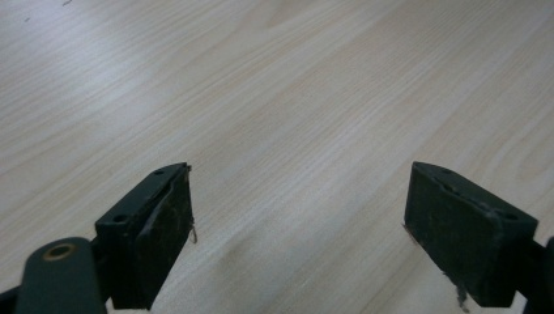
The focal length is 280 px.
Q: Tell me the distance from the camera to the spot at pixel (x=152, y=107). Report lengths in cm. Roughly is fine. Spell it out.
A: Seventeen centimetres.
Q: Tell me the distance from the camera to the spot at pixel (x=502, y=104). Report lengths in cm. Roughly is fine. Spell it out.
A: Sixteen centimetres.
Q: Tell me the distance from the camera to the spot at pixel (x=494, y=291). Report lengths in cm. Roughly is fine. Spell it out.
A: Seven centimetres.
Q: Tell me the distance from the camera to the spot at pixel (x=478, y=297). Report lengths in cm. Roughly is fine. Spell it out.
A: Seven centimetres.
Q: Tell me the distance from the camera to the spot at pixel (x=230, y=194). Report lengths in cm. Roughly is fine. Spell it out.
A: Fourteen centimetres.
